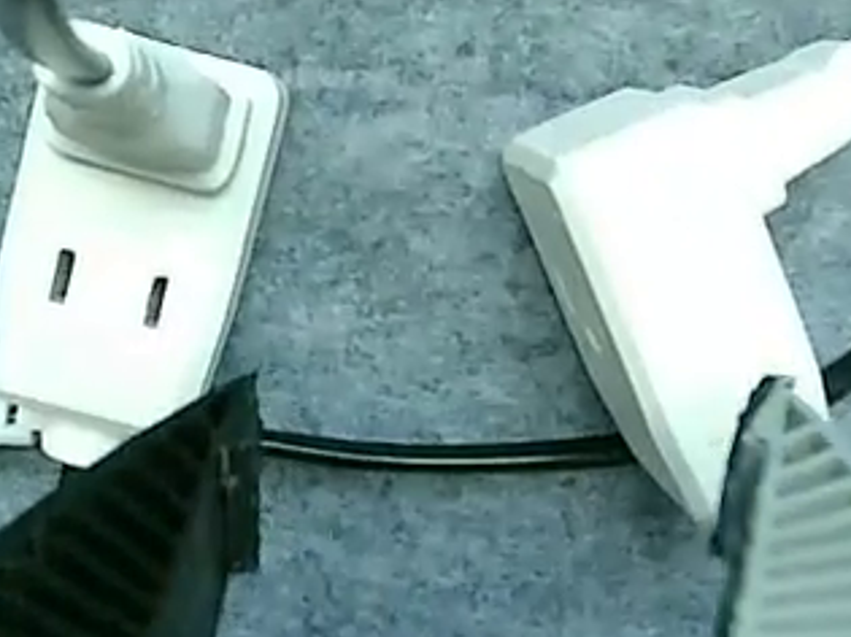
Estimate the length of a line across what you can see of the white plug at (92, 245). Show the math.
Physical size ≈ 2.9 cm
Endpoints: (6, 224), (242, 283)
Apparent size = √((242 − 6)² + (283 − 224)²) = 243 px
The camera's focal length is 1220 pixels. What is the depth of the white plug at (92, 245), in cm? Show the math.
Depth = focal length × physical size / apparent size = 1220 × 2.9 / 243 = 14.6 cm
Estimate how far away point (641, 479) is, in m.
0.17
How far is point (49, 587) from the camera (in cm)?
9.8
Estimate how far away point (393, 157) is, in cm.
16.2
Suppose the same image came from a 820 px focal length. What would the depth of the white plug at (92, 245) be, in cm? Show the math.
Depth = focal length × physical size / apparent size = 820 × 2.9 / 243 = 9.8 cm
